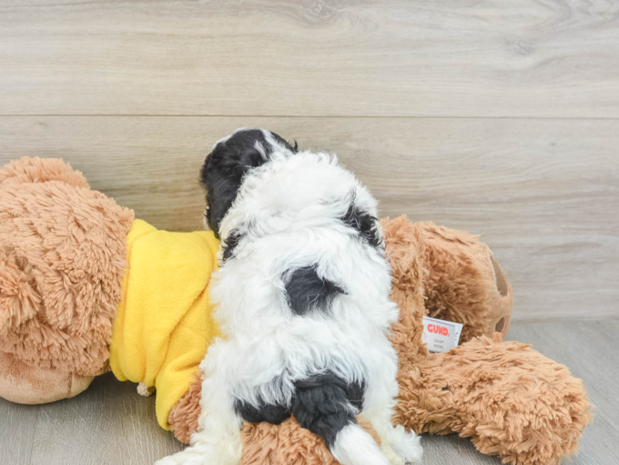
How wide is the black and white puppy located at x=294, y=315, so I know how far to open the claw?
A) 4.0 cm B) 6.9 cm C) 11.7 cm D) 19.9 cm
C
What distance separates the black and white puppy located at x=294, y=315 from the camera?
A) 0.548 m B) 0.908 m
A
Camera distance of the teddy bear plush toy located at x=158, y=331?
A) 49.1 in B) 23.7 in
B
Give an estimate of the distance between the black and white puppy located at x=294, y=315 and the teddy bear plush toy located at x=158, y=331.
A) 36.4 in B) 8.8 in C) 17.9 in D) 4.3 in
D
